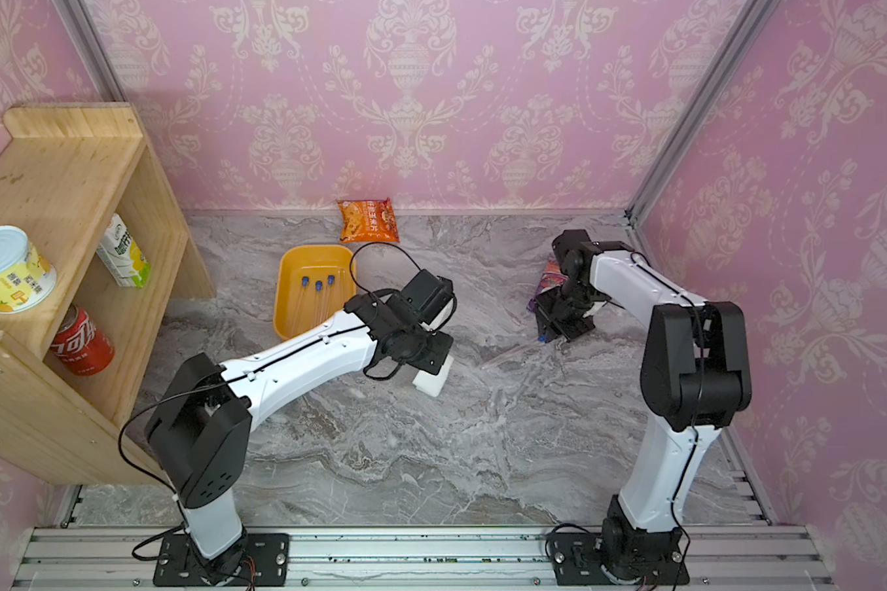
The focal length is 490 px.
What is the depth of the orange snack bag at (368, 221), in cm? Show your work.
Opposite edges: (340, 222), (396, 220)
True size ≈ 13.9 cm
Apparent size = sqrt((396 - 340)^2 + (222 - 220)^2) = 56 px
Distance from the camera = focal length * true size / apparent size = 490 * 13.9 / 56 = 121.6 cm
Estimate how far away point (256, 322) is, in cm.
104.1
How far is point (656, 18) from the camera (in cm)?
88.5
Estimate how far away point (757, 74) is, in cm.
88.3
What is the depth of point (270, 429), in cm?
89.1
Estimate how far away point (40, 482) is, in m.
0.807
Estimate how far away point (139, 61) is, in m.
0.955
